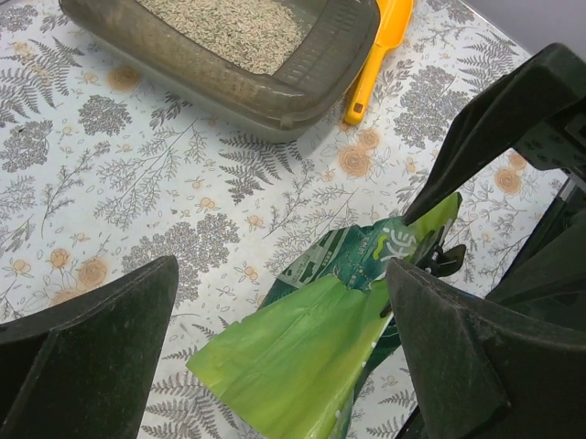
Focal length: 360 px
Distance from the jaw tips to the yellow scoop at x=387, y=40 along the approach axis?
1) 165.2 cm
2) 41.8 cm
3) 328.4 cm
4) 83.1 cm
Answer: 2
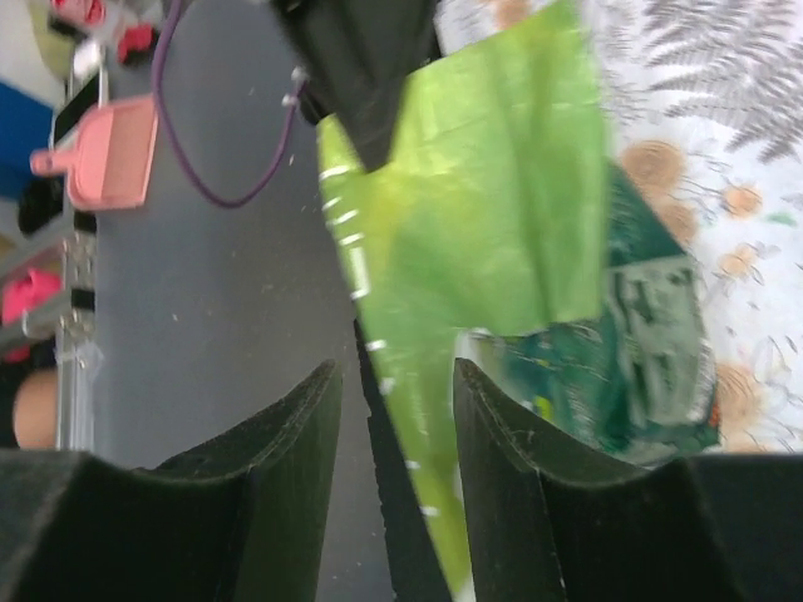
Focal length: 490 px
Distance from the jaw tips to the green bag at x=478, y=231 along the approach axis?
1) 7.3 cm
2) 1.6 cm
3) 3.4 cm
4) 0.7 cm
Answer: 1
